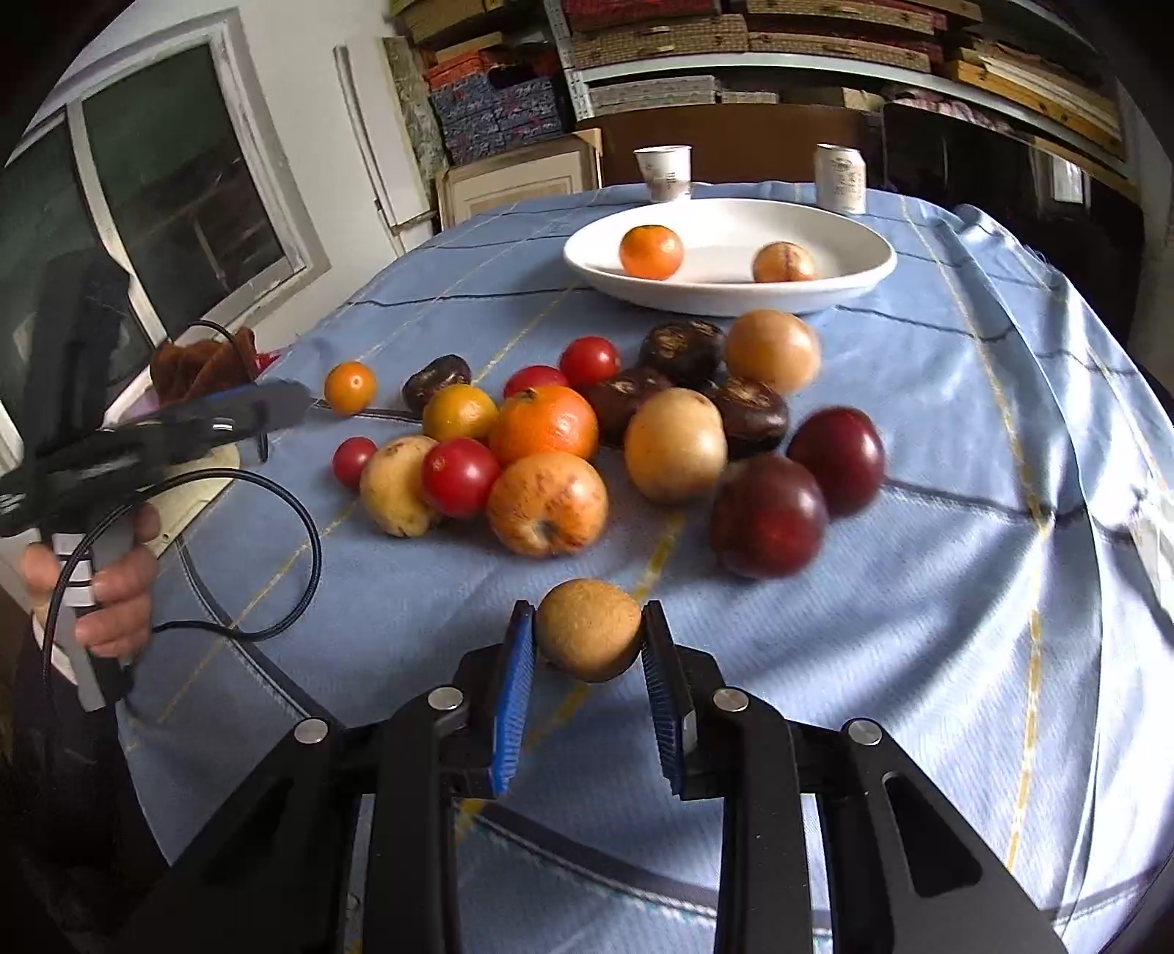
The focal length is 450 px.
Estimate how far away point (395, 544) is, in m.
0.183
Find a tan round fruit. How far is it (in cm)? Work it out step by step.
Pixel: (585, 624)
Opposite edges: (535, 630), (638, 630)
Apparent span = 638 − 535 = 103 px
True span ≈ 2.6 cm
Distance from the camera = focal length × true span / apparent span = 450 × 2.6 / 103 = 11.4 cm
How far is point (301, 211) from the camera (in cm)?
99.7
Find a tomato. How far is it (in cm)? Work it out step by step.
Pixel: (458, 472)
Opposite edges: (440, 512), (474, 440)
Apparent span = √((474 − 440)² + (512 − 440)²) = 80 px
True span ≈ 2.9 cm
Distance from the camera = focal length × true span / apparent span = 450 × 2.9 / 80 = 16.3 cm
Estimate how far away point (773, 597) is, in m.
0.136
